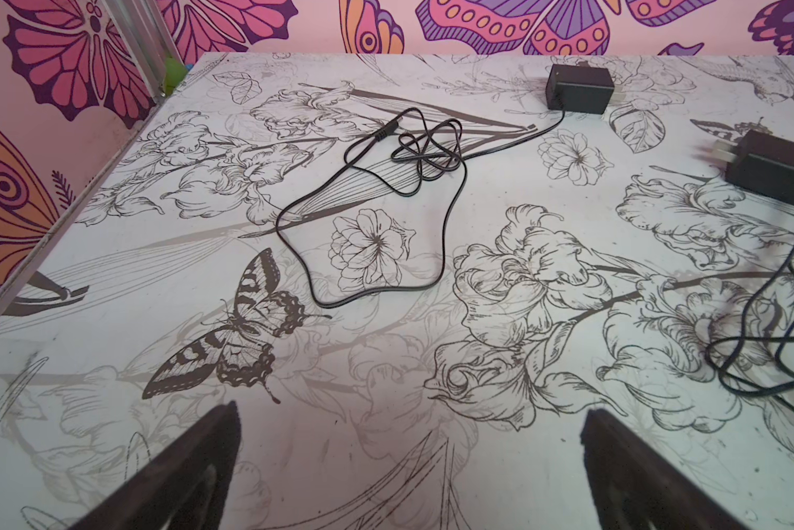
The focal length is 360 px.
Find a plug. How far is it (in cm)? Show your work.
Location: (777, 168)
Edges: (766, 195), (782, 139)
Size in the image = sqrt((782 - 766)**2 + (195 - 139)**2) = 58 px
Actual size ~ 3.9 cm
Distance from the camera = focal length * actual size / size in the image = 360 * 3.9 / 58 = 24.2 cm
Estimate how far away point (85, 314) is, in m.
0.197
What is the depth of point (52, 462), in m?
0.154
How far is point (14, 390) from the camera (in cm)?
17.2
